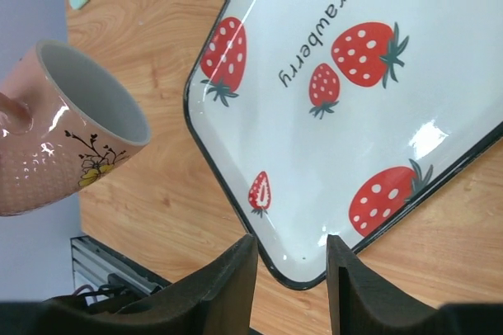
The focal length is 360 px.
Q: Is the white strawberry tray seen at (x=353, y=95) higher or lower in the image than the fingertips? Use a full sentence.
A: The white strawberry tray seen at (x=353, y=95) is higher in the image.
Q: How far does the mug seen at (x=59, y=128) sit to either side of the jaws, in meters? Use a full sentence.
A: The lateral shift required before the jaws line up with the mug seen at (x=59, y=128) is 0.13 meters left.
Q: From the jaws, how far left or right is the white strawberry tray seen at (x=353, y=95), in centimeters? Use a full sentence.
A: The off-center distance of the white strawberry tray seen at (x=353, y=95) from the gripper centerline is 4 centimeters right.
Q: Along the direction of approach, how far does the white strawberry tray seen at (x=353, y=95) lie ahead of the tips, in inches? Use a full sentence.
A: The along-axis distance from the fingertips to the white strawberry tray seen at (x=353, y=95) works out to 6 inches.
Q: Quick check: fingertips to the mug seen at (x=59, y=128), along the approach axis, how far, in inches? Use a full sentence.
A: Moving straight along its axis, the tool tip reaches the level of the mug seen at (x=59, y=128) after 3 inches.
